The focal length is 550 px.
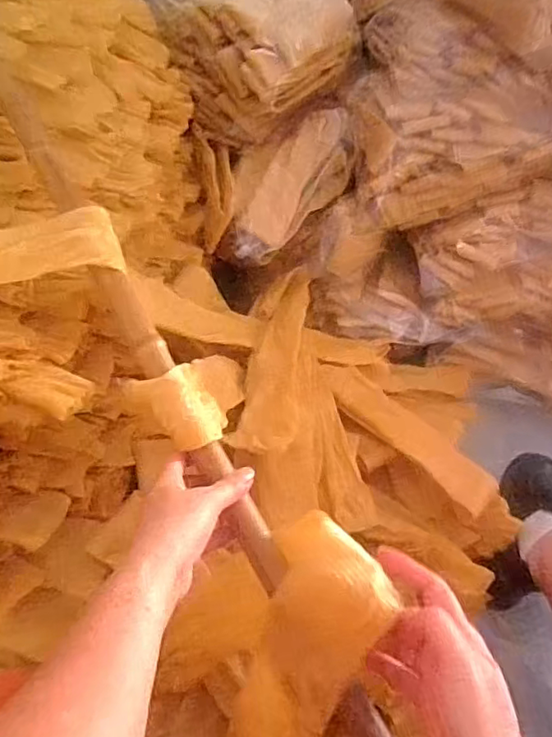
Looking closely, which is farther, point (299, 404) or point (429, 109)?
point (429, 109)

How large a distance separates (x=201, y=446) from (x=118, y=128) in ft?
1.845

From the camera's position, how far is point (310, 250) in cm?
101.0

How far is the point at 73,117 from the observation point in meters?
0.733

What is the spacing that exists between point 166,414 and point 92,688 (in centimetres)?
21.5

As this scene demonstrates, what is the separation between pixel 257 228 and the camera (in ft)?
3.043

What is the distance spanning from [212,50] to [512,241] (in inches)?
25.20

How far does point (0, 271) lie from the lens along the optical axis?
1.700 feet

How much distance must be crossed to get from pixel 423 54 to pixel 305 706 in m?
1.074

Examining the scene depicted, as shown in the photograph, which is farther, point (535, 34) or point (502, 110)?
point (502, 110)

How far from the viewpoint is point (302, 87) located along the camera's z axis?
1.023 metres

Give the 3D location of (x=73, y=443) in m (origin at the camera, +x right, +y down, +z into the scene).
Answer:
(-0.239, 0.088, 0.647)

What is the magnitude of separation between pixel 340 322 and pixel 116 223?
0.458 meters

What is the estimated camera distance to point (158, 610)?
1.119 feet

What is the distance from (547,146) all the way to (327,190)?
371mm

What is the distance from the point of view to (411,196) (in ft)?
3.173

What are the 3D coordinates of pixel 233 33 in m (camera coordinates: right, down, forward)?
(-0.075, -0.595, 0.949)

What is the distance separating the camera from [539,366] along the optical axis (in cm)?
99.0

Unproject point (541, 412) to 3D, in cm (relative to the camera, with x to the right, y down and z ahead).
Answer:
(47.6, 7.8, 99.8)

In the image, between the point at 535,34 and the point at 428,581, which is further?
the point at 535,34

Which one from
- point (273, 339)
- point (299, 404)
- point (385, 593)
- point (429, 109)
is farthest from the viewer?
point (429, 109)

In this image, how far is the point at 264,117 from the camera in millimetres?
991

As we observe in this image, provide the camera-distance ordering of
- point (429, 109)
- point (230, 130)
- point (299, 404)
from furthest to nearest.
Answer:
point (230, 130)
point (429, 109)
point (299, 404)
